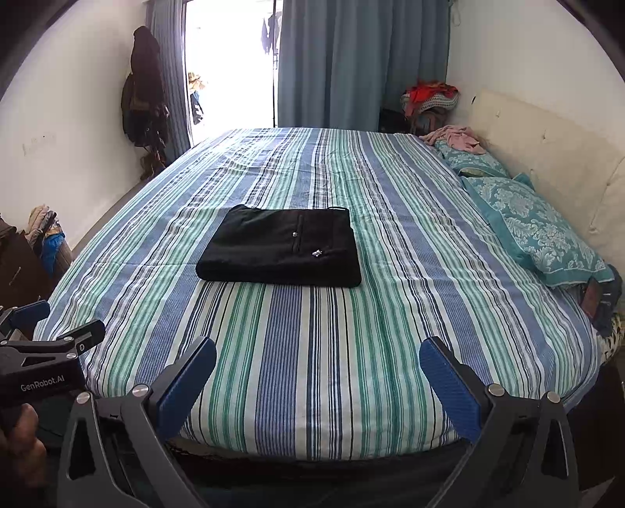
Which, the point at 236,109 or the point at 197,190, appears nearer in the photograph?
the point at 197,190

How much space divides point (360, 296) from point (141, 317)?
1.369ft

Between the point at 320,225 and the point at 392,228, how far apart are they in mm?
229

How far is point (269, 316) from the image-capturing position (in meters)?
0.386

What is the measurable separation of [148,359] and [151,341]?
36 millimetres

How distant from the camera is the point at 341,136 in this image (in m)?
1.349

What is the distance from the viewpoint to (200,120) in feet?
8.213

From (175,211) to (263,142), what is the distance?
2.622 feet

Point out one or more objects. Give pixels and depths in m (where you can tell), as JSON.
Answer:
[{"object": "doorway", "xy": [231, 66]}, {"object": "pants", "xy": [281, 249], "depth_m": 0.460}]

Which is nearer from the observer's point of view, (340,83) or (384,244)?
(384,244)

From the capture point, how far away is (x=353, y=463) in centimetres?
25.7

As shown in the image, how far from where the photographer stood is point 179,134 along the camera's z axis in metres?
2.084

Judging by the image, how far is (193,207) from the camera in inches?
26.08

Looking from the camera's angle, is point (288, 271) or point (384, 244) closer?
point (288, 271)

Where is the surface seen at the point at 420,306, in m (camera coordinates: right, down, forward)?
(0.194, 0.070, 0.416)

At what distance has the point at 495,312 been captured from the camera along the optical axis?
0.397 metres

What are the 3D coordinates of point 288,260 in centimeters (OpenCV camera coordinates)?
(-5.0, -1.4, 43.7)

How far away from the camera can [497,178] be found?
0.779 metres
